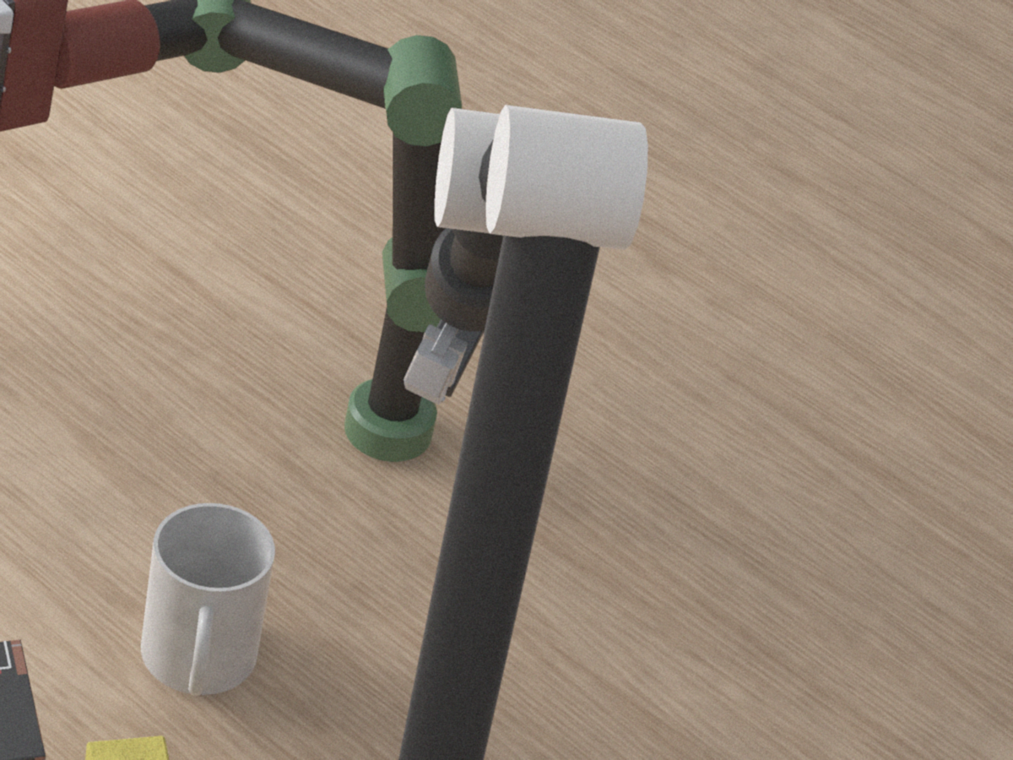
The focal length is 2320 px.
the mug at 200,619 camera range:
164 centimeters
pixel 931,520 depth (from camera):
200 centimeters
pixel 151,756 vs pixel 795,468 nearer:
Pixel 151,756
pixel 387,355 depth:
188 centimeters
d(pixel 795,468, pixel 219,21):
63 centimeters
pixel 270,571 range from camera:
167 centimeters
pixel 219,21 depth estimate:
179 centimeters
